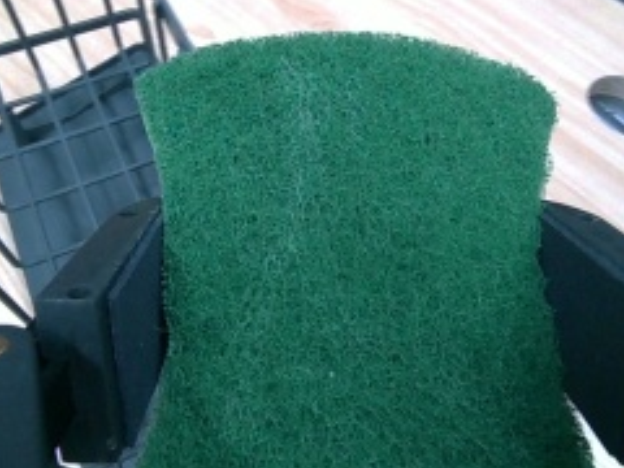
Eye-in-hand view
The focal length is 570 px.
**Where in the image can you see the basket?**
x=32, y=102

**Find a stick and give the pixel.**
I'd need a view that shows the stick, and this one doesn't.

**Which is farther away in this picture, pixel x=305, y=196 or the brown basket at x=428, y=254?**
I can't see the brown basket here.

